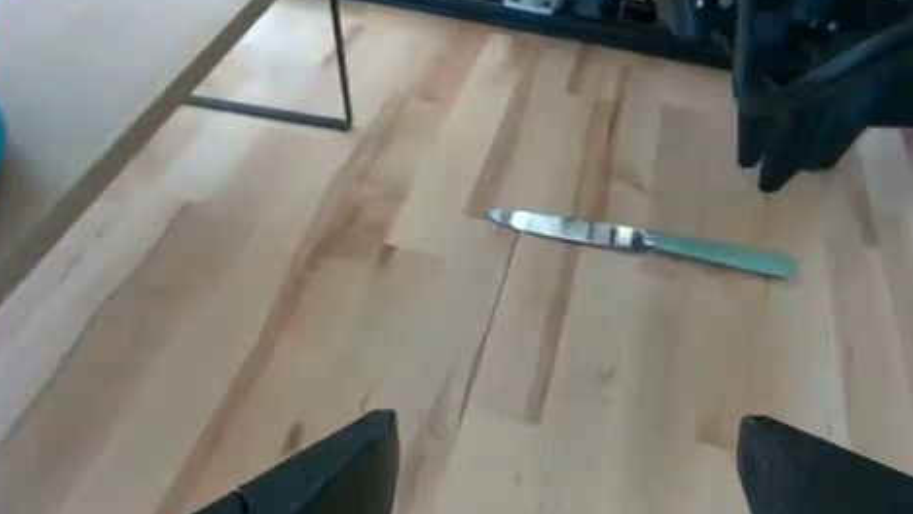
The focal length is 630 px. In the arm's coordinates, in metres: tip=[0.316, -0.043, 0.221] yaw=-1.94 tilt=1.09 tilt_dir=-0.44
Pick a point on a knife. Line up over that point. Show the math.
Knife: pixel (651, 244)
Where the gripper would land: below the image
Offset right in the image ≈ 0.112 m
Offset up in the image ≈ 0.286 m
Image right, in the arm's axes = (cos(yaw), sin(yaw)) = (cos(-1.94), sin(-1.94)) = (-0.361, -0.933)
Image up, in the arm's axes = (-sin(yaw), cos(yaw)) = (0.933, -0.361)
Move = offset right · image right + offset up · image up = 0.112 · (-0.361, -0.933) + 0.286 · (0.933, -0.361) = (0.226, -0.208) m
New position = tip + move = (0.316, -0.043) + (0.226, -0.208) = (0.542, -0.251) m
Length of the move = √(0.226² + (-0.208)²) = 0.307 m
Already lined up (within 0.02 m)? 0.307 ≥ 0.02, so no
